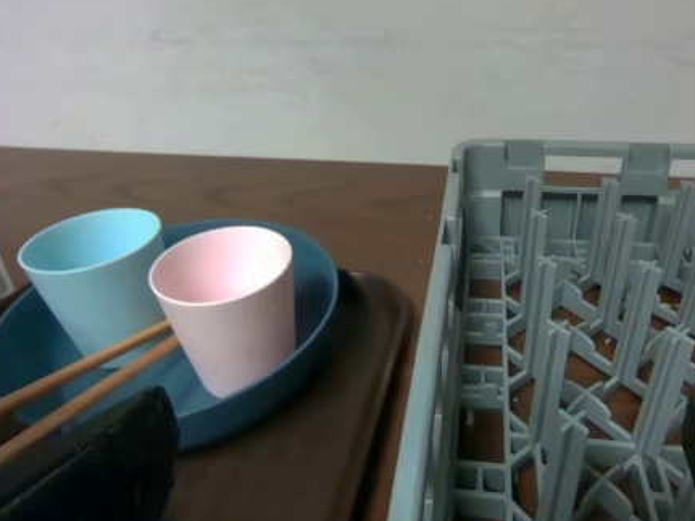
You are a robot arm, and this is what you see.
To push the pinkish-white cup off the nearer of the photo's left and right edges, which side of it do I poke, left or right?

right

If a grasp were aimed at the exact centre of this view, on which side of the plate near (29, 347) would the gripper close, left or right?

right

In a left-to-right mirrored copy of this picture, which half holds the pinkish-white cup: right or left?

right

